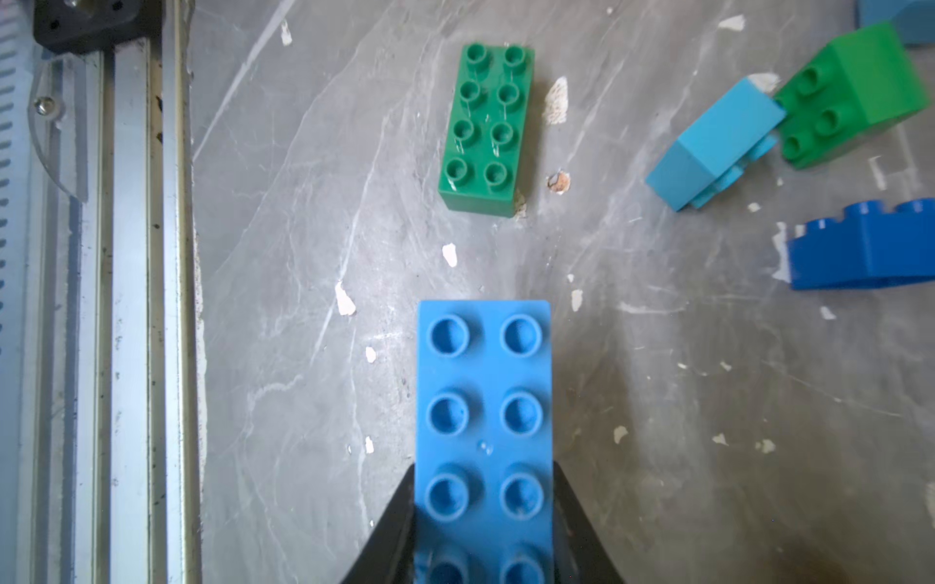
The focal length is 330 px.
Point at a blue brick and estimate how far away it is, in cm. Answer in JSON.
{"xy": [485, 345], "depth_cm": 7.2}
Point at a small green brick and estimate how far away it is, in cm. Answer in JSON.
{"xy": [495, 71], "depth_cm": 14.4}
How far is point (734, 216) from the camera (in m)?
0.146
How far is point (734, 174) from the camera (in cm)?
12.2
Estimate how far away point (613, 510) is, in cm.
13.6
